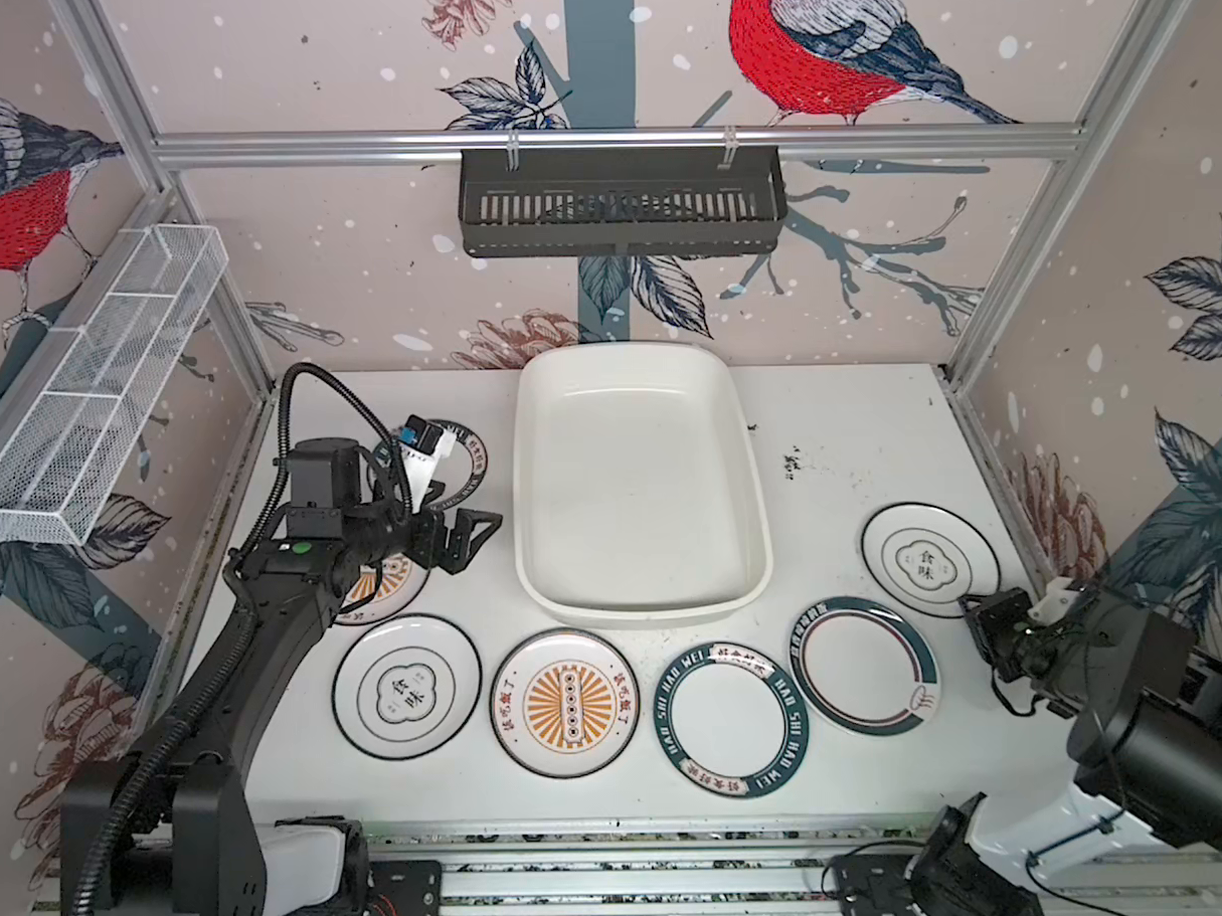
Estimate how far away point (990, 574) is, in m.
0.979
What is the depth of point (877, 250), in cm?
110.0
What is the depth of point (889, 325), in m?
1.206
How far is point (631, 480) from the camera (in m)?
1.081
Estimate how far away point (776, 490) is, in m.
1.083
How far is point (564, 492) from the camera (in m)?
1.069
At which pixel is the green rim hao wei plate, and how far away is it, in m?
(731, 718), 0.864 m
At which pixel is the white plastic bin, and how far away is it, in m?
(641, 502), 1.058 m
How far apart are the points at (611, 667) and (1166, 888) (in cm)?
61.7
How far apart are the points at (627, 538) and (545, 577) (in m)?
0.129
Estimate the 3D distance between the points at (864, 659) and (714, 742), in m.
0.224
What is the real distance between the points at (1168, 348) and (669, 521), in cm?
60.8
